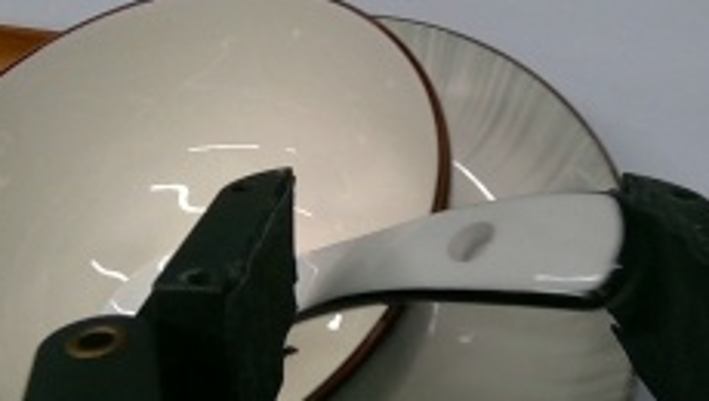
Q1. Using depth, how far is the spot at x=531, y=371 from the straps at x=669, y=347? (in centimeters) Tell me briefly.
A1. The camera can't see the straps from here.

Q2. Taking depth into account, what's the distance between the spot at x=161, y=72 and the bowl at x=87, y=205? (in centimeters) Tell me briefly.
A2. Just about 3.7 cm.

